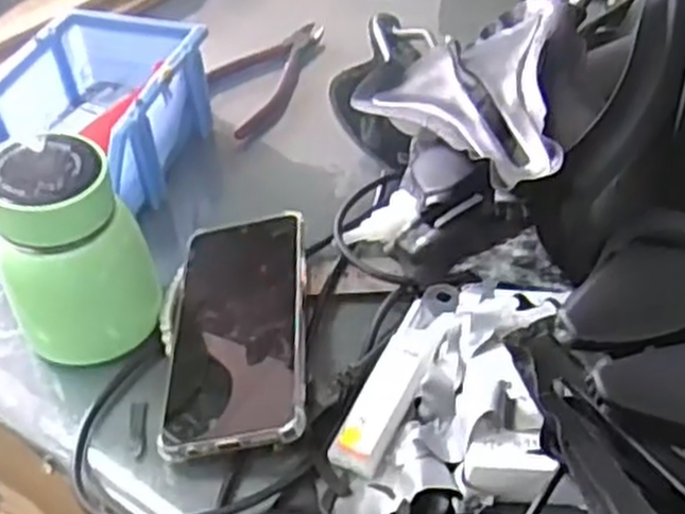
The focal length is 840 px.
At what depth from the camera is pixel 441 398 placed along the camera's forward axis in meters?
0.446

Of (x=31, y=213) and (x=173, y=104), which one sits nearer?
(x=31, y=213)

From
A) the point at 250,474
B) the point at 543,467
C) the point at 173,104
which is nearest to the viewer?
the point at 543,467

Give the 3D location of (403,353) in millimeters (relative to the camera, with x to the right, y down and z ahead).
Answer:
(34, 54, 468)

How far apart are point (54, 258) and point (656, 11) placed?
350 millimetres

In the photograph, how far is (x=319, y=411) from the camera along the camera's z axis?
452mm

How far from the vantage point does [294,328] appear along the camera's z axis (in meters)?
0.474

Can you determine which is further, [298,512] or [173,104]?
[173,104]

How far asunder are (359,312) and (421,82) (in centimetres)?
17.6

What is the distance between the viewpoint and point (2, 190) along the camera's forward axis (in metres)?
0.432

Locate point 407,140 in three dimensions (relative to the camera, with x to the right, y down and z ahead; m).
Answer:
(0.046, -0.083, 0.602)

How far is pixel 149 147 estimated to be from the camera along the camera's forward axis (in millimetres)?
577

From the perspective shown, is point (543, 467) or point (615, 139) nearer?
point (543, 467)

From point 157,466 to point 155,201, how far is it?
0.702 feet

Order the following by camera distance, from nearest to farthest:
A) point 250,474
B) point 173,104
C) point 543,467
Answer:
point 543,467, point 250,474, point 173,104

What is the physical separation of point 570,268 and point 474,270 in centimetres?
5.7

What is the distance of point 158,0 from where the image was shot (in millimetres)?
839

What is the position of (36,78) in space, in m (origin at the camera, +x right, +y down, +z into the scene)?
(-0.226, -0.132, 0.634)

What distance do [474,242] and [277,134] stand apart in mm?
231

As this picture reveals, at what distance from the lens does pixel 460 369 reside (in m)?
0.449

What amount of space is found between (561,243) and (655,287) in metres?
0.064

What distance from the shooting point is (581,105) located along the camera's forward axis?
0.523m

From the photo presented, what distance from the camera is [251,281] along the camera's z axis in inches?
20.03
